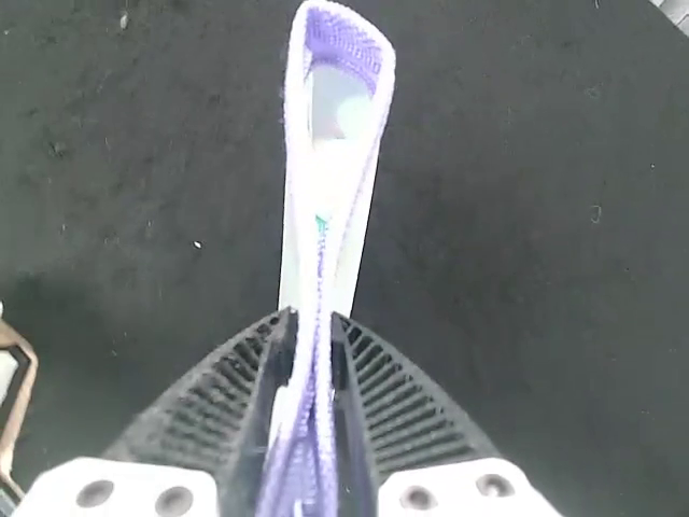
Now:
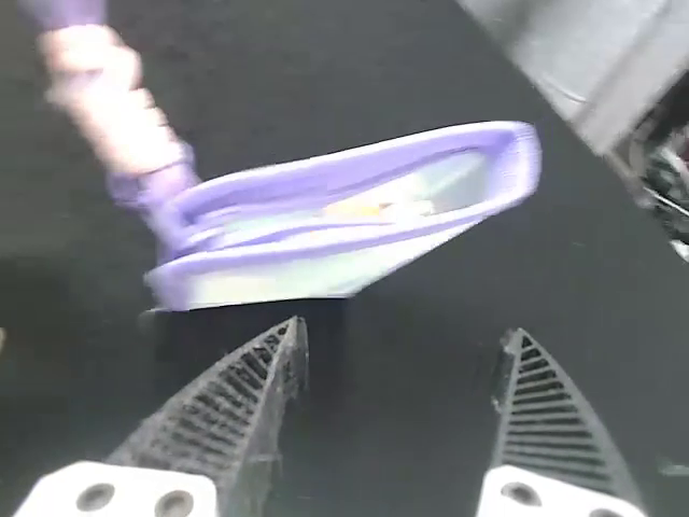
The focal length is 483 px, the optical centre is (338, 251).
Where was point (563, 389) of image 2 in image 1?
on the gripper
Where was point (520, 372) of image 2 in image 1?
on the gripper
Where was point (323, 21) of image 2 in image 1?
out of view
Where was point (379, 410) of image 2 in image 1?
hidden
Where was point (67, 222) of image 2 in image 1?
[83, 230]
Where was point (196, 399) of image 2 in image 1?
on the gripper
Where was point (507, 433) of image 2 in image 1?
on the gripper
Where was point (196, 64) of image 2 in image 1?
[193, 19]
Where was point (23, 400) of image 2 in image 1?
[71, 422]
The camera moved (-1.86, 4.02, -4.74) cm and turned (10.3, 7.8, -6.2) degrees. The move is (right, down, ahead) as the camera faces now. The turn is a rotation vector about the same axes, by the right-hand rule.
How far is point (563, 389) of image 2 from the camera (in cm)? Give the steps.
Match in image 1: it moves with the camera, so can't triangulate
Depth by eye ~ 10.5 cm
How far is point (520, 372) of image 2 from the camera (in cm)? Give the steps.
Match in image 1: it moves with the camera, so can't triangulate
Depth by eye ~ 11.3 cm
